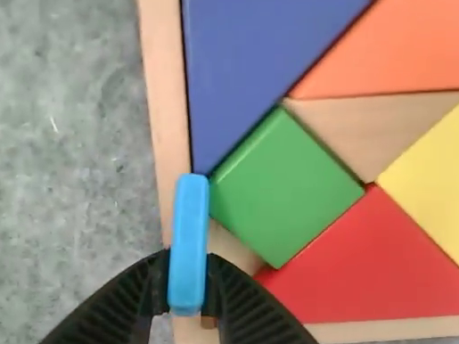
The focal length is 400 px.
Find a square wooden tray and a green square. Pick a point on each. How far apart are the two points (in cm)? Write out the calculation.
Square wooden tray: at (157, 103), depth ≈ 10.9 cm
Green square: at (282, 187), depth ≈ 11.9 cm
Difference across the image ≈ 4.2 cm
Depth difference = 11.9 - 10.9 = 1.0 cm
Distance = √(difference across the image² + depth difference²) = √(4.2² + 1.0²) = 4.3 cm
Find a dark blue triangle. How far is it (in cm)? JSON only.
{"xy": [261, 49], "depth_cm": 10.5}
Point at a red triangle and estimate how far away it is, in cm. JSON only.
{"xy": [364, 277], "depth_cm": 13.2}
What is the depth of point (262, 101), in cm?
11.0
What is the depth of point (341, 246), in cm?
12.7
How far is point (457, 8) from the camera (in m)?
0.103
